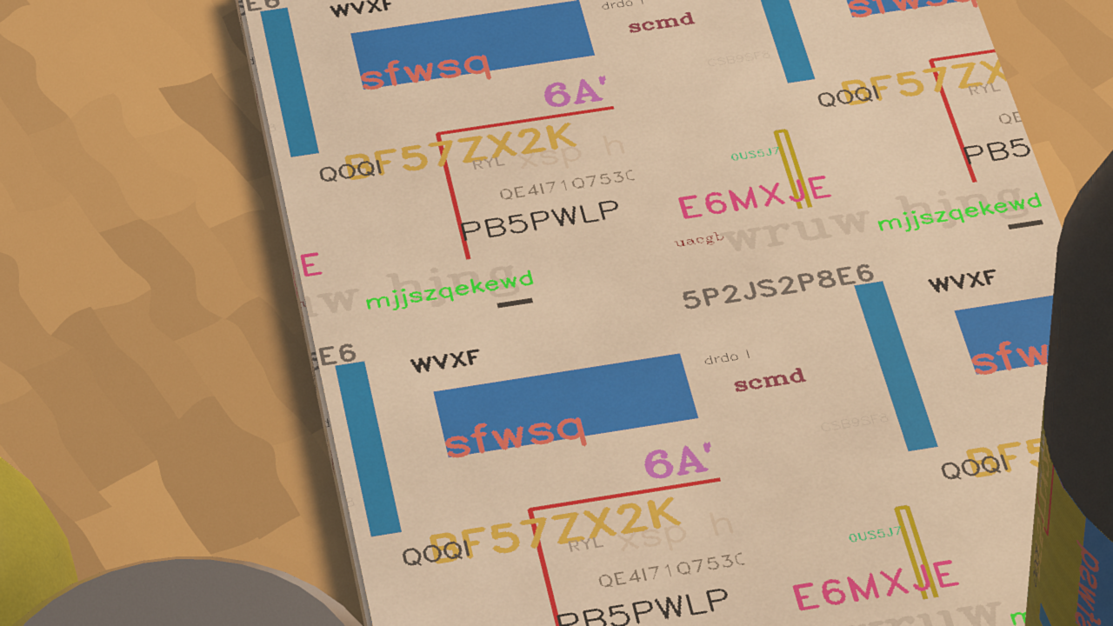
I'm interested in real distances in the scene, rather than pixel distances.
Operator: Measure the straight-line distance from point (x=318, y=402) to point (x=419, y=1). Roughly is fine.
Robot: 117 mm
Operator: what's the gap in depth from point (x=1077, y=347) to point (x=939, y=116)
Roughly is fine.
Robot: 286 mm
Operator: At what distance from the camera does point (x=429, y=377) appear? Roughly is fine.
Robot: 929 mm
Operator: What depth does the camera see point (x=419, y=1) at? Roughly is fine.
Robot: 1009 mm
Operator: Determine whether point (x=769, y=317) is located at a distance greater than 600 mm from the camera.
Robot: Yes
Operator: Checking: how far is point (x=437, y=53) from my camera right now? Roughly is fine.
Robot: 997 mm
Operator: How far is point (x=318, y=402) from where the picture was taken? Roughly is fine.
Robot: 936 mm
